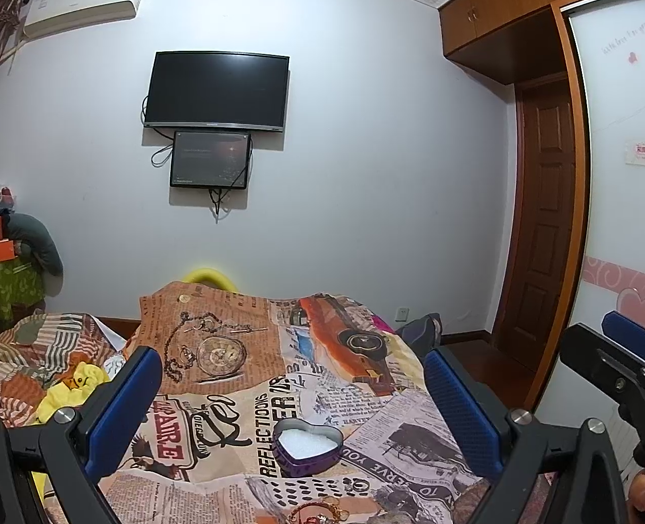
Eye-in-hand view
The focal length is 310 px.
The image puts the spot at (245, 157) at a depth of 1.46 m.
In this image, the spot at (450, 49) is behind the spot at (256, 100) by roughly 0.22 m.
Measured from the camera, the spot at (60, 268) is 1.28 m away.
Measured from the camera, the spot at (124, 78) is 1.23 m away.
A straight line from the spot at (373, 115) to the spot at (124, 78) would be 1.44 m long.
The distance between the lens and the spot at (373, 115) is 1.67 m.
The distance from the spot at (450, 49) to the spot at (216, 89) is 1.55 m.
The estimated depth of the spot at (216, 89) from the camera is 1.34 m.
